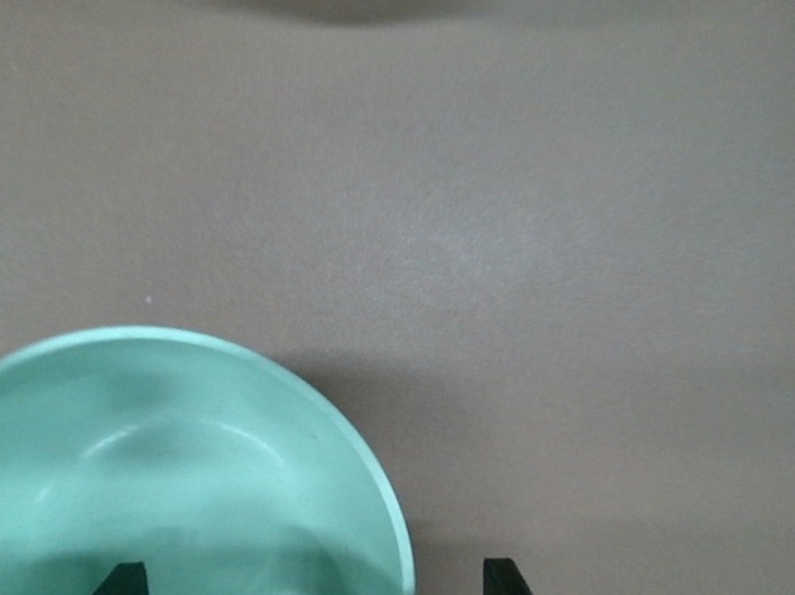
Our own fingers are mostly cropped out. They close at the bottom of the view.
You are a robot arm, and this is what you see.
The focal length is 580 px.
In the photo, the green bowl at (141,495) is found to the left of the gripper.
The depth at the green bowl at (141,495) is 7 inches.
